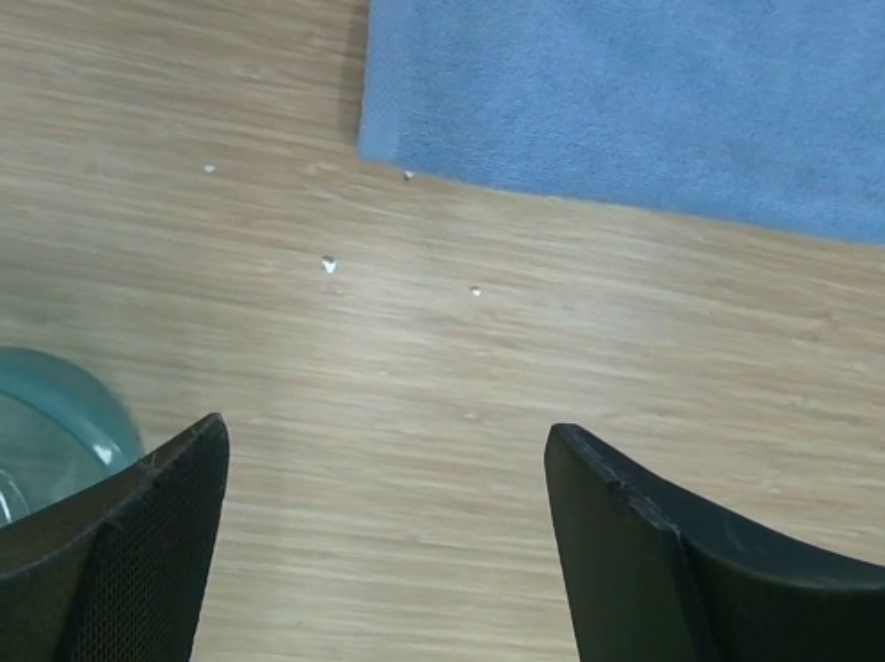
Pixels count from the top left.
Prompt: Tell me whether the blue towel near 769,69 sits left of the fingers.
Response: no

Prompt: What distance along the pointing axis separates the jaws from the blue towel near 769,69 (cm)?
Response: 17.8 cm

